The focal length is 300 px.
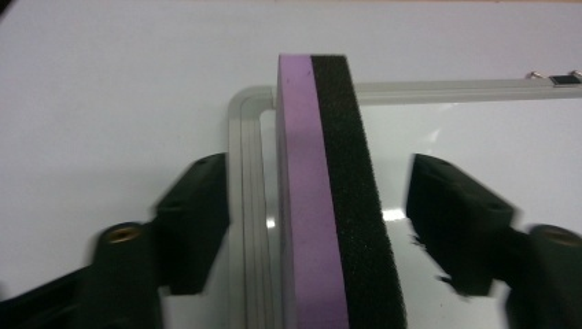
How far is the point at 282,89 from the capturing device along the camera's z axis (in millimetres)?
113

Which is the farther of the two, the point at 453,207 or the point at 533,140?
the point at 533,140

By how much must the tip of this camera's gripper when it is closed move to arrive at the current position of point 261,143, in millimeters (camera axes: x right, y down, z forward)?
(-26, -18, 46)

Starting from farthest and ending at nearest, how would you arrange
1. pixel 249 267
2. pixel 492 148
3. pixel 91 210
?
pixel 492 148
pixel 91 210
pixel 249 267

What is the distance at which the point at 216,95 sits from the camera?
0.618 feet

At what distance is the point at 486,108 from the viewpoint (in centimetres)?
18.1

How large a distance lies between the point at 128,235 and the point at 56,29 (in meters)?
0.230

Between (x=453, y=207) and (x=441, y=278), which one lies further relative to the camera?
(x=441, y=278)

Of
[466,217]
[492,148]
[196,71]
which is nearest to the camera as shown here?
[466,217]

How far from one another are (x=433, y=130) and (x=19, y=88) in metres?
0.251

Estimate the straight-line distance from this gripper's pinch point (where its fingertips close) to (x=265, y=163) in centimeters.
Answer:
4.6

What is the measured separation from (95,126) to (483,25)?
0.297 m

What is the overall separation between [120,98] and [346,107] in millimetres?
148

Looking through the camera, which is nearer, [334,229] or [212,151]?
[334,229]

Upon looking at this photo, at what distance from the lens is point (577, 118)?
0.181 m

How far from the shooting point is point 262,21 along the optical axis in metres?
0.232

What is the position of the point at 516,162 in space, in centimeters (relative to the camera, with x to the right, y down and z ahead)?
(12.4, -0.1, 16.1)

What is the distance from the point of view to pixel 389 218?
140 mm

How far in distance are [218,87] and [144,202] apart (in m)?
0.086

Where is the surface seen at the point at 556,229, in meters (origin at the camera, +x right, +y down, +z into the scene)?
(0.058, 0.014, 0.064)

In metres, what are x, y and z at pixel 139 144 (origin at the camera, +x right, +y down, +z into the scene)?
(-0.084, -0.011, 0.166)

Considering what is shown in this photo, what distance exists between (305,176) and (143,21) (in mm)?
209

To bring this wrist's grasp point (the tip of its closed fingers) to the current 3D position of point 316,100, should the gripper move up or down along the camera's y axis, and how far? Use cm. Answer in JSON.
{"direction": "up", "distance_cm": 3.0}

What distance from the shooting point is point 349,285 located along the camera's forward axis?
75 millimetres

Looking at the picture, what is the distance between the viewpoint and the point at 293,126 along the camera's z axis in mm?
102

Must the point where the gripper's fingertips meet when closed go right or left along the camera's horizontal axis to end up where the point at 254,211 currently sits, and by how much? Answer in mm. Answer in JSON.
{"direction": "left", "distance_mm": 27}

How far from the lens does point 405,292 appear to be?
0.123 meters
